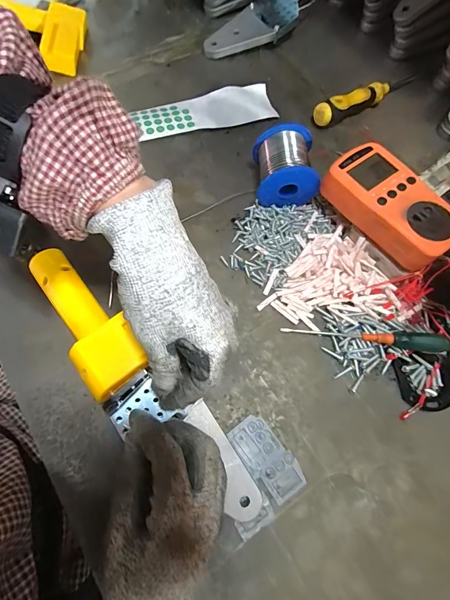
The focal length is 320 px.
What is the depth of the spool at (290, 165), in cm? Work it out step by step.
Edge pixels: (286, 123), (286, 206)
Actual size: about 9.0 cm
Size in pixels = 206 - 123 = 83 px
Distance from the camera = focal length * actual size / size in pixels = 320 * 9.0 / 83 = 34.7 cm
